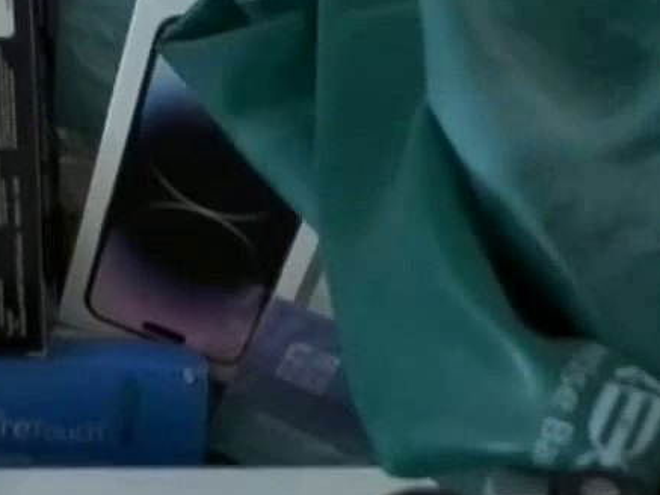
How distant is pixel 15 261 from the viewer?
1.527ft

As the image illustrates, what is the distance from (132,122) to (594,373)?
33.3 centimetres

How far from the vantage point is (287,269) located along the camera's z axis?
0.47 meters

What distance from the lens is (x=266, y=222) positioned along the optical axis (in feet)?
1.52

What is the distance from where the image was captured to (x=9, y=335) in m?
0.48

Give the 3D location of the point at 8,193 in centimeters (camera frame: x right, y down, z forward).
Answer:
(-12.8, -2.1, 45.4)

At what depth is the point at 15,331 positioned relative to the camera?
0.48 meters

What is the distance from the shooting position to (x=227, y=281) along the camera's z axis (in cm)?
47.9

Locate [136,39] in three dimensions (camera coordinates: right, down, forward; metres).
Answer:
(-0.073, -0.079, 0.436)

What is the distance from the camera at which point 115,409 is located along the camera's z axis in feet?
1.59

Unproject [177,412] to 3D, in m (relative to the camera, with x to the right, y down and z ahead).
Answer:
(-0.067, 0.073, 0.489)

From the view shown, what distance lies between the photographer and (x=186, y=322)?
0.49 m

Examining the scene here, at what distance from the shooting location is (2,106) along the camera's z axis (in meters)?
0.44
